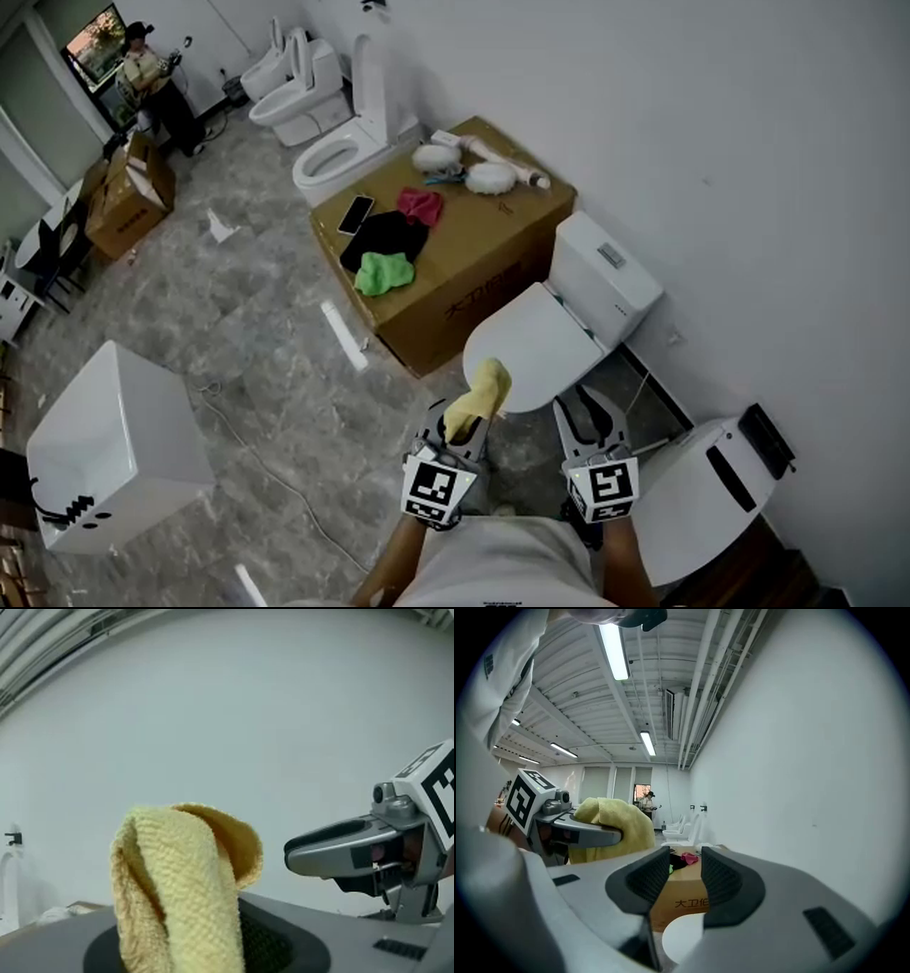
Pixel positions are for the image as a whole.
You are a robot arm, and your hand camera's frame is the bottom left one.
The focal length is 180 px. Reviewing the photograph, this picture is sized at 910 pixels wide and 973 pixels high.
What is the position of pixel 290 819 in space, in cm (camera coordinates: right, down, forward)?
(28.7, 12.6, 81.2)

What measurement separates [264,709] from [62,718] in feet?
4.719

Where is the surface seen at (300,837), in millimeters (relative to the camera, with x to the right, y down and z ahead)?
(86, 53, 203)

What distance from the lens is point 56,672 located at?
1105mm

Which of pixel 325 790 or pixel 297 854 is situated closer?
pixel 297 854

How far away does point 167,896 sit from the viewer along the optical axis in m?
0.058

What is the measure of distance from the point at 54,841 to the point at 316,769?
167.3 cm

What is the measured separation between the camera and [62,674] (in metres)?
1.093

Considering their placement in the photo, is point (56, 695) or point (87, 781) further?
point (56, 695)

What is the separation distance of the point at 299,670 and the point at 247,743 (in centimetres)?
54.0

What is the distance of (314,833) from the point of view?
0.675 feet

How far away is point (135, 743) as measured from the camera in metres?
0.925

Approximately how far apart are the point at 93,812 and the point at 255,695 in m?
1.113

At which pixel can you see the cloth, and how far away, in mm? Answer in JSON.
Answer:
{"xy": [179, 916], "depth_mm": 55}

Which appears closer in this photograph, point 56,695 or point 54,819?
point 54,819

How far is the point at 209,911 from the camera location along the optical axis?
0.058m

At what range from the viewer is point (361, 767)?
2.677 feet

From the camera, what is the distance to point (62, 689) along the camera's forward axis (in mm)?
1066
